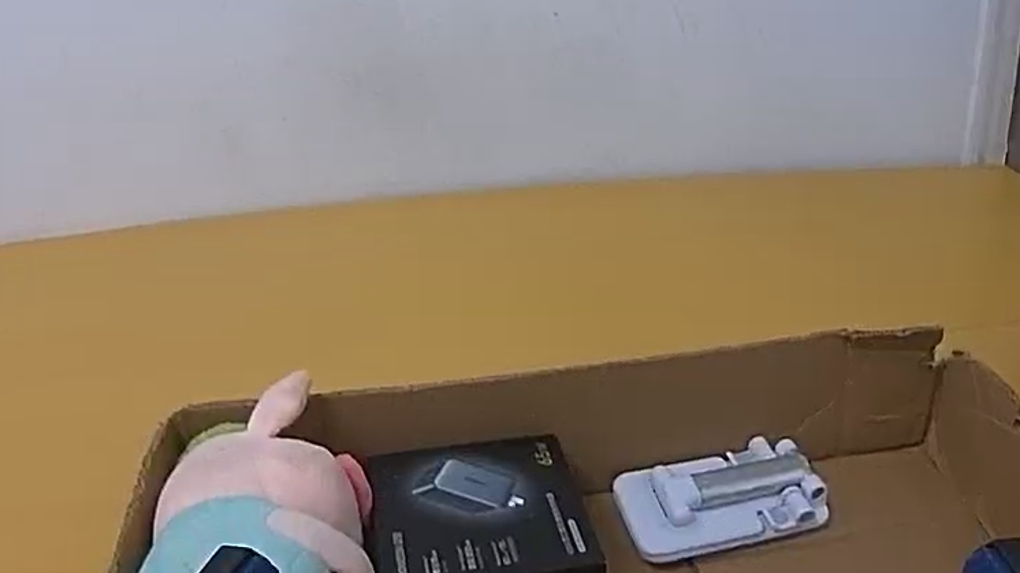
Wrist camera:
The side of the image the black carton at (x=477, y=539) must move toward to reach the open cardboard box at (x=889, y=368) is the right.
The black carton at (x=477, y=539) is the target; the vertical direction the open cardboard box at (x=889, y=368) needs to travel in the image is down.
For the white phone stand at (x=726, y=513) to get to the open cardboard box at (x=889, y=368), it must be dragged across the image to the right.
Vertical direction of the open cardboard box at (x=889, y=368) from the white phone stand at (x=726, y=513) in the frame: up
